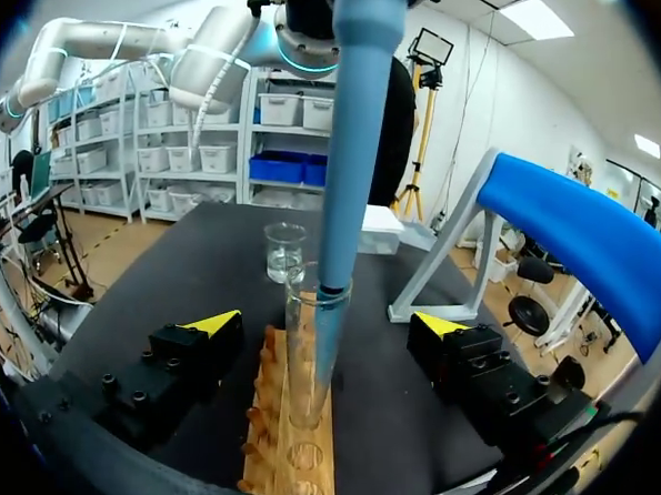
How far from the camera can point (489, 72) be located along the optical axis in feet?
5.313

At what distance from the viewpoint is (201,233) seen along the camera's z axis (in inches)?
18.63

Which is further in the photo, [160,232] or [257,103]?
[160,232]

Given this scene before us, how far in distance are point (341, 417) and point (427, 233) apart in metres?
0.469

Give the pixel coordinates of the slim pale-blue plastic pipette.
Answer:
[351,139]

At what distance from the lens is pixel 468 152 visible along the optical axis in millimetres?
2111

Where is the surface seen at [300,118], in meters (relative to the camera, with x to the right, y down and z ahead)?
(-0.221, -0.949, 1.530)

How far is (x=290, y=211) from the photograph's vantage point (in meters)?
0.646

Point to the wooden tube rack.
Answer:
[286,440]

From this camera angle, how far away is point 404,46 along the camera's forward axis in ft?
5.096

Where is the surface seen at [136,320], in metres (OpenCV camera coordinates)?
(-0.278, 0.111, 0.238)

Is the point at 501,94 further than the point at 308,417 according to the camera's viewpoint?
Yes

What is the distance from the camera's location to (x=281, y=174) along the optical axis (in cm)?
163.2

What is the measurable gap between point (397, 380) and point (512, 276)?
2.520 meters

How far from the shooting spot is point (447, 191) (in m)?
2.318

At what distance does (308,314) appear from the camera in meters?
0.070

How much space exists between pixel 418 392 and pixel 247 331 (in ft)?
0.756

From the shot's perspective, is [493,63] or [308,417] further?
[493,63]

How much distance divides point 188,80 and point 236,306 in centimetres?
31.2

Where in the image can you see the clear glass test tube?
(307, 363)
